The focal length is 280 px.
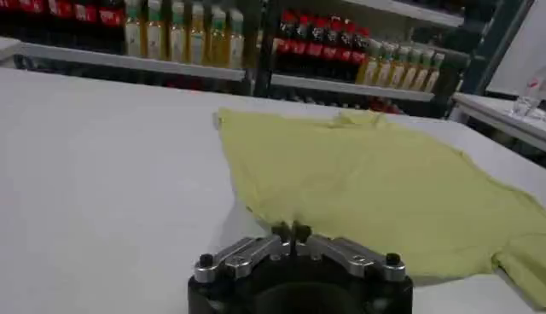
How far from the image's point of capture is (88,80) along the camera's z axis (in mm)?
569

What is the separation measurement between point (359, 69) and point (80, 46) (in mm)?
1110

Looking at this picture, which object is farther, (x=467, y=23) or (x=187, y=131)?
(x=467, y=23)

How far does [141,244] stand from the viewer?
0.852 ft

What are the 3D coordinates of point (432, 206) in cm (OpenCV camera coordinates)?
(23.4, 6.7, 41.4)

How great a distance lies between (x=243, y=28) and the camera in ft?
3.617

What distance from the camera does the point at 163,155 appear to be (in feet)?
1.282

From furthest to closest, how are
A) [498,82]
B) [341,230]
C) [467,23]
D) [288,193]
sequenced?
[498,82]
[467,23]
[288,193]
[341,230]

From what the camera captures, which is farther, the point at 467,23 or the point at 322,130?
the point at 467,23

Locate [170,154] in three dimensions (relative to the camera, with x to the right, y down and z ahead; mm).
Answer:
(-147, -9, 398)

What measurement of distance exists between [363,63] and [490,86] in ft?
5.759

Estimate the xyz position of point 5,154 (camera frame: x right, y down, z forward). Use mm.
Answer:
(-314, -7, 328)

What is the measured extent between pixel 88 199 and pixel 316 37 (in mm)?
1094

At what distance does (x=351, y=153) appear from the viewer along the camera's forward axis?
0.514 metres

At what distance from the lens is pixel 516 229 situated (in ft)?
1.317

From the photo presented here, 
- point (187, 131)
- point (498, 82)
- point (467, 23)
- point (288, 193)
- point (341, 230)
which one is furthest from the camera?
point (498, 82)

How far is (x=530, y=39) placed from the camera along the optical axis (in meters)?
2.243

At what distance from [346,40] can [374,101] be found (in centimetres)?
44.5

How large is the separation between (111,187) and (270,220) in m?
0.184

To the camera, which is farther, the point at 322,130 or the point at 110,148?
the point at 322,130

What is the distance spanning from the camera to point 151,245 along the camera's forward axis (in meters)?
0.261

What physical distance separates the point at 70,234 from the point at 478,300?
0.398 metres

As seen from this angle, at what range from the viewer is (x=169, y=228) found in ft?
0.925
